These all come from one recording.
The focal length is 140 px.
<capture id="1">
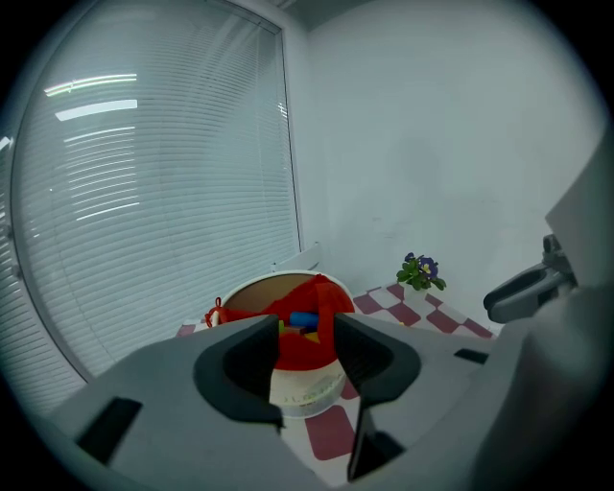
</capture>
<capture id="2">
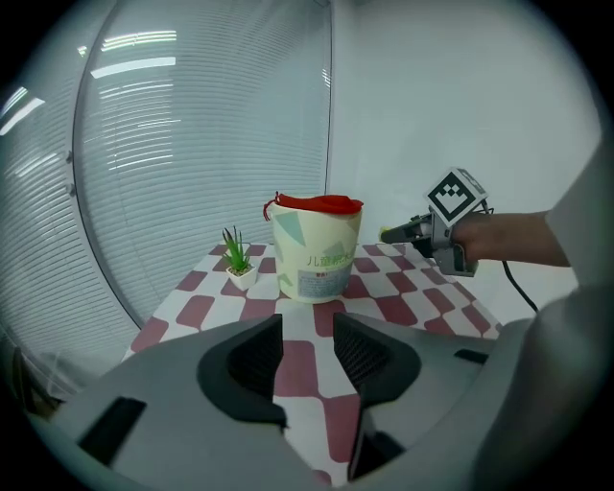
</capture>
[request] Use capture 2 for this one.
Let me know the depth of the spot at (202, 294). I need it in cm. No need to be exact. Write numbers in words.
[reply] Twenty-eight centimetres.
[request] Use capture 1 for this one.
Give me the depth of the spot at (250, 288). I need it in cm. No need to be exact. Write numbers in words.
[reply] Twenty-three centimetres.
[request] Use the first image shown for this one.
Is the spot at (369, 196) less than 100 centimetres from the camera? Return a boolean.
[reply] True
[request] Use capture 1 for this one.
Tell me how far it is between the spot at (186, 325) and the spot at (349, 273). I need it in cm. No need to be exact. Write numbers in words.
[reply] Ninety-one centimetres.
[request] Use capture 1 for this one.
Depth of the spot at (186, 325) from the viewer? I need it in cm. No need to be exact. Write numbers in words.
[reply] Thirty-four centimetres.
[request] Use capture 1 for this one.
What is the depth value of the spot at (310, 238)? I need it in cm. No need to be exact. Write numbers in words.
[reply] Eighty centimetres.
